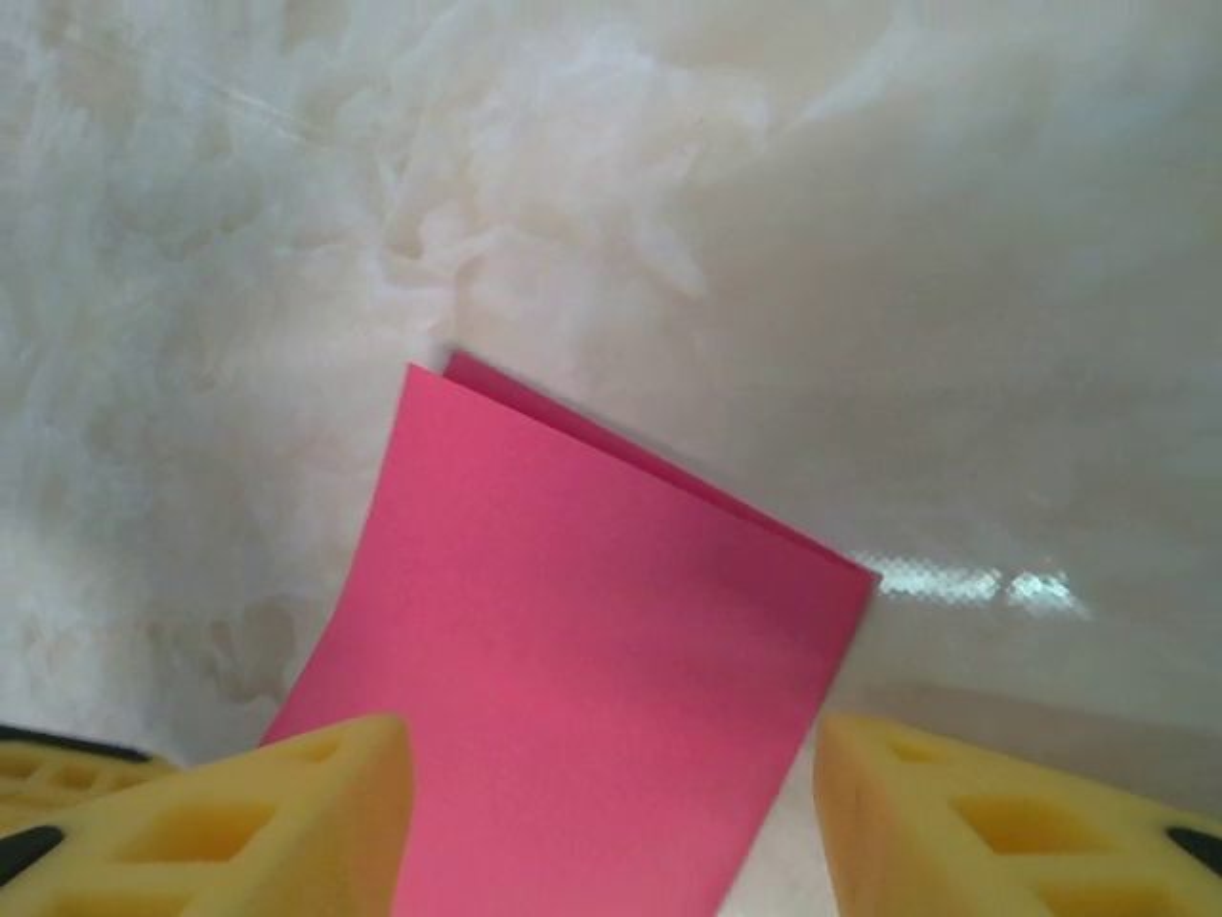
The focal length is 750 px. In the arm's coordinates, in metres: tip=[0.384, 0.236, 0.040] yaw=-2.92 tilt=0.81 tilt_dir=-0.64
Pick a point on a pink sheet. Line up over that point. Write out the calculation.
Pink sheet: pixel (604, 648)
Where the gripper would land: (718, 712)
Error right in the picture ≈ -0.021 m
Error up in the picture ≈ 0.009 m
Picture right, in the arm's axes = (cos(yaw), sin(yaw)) = (cos(-2.92), sin(-2.92)) = (-0.976, -0.220)
Picture up, in the arm's axes = (-sin(yaw), cos(yaw)) = (0.220, -0.976)
Move = error right * picture right + error up * picture up = -0.021 * (-0.976, -0.220) + 0.009 * (0.220, -0.976) = (0.022, -0.004) m
Goal = tip + move = (0.384, 0.236) + (0.022, -0.004) = (0.406, 0.232) m
Distance to move = sqrt(0.022^2 + (-0.004)^2) = 0.022 m
Lined up already (within 0.02 m)? 0.022 >= 0.02, so no
